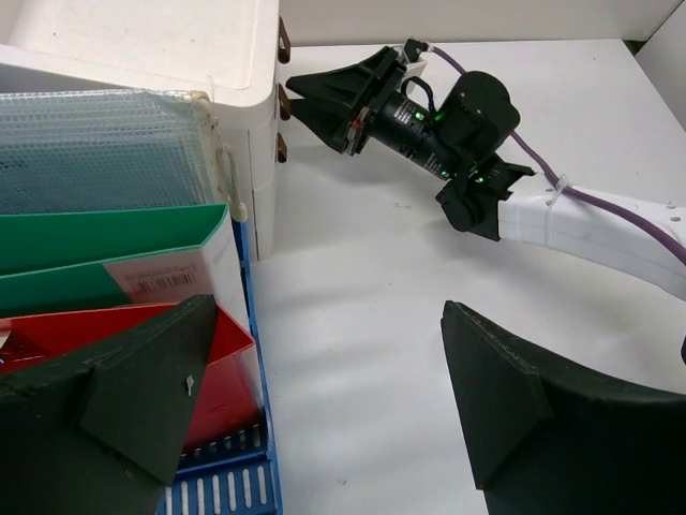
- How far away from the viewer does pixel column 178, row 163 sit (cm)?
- 21.2 centimetres
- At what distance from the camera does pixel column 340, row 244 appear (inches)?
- 20.8 inches
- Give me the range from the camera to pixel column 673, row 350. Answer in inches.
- 21.1 inches
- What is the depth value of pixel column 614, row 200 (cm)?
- 36.3 centimetres
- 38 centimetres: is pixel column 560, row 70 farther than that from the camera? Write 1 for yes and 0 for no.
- 1
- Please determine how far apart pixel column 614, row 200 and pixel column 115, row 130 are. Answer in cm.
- 38.2 centimetres
